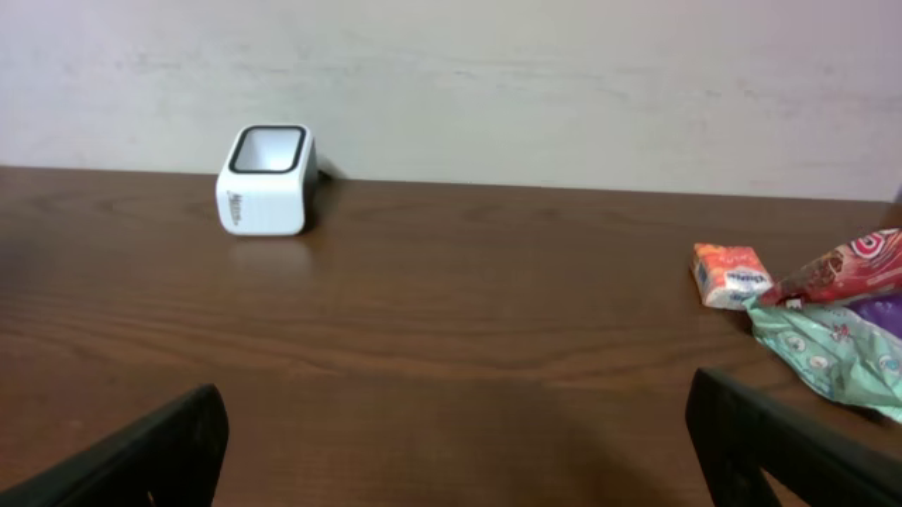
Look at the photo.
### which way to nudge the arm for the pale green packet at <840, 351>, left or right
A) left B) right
B

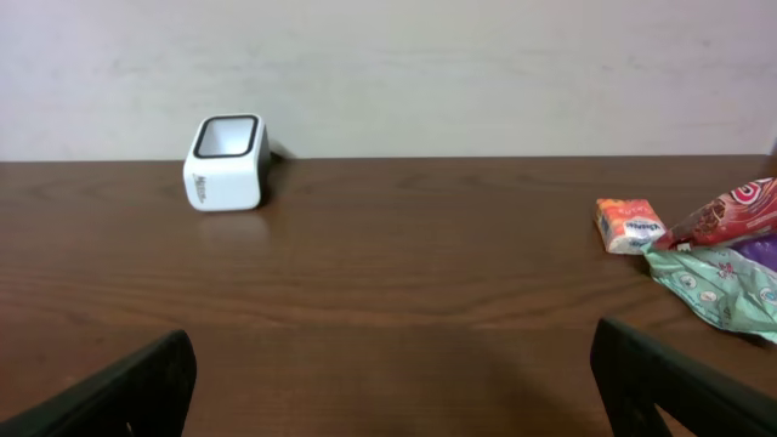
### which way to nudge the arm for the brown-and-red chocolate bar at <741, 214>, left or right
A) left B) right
B

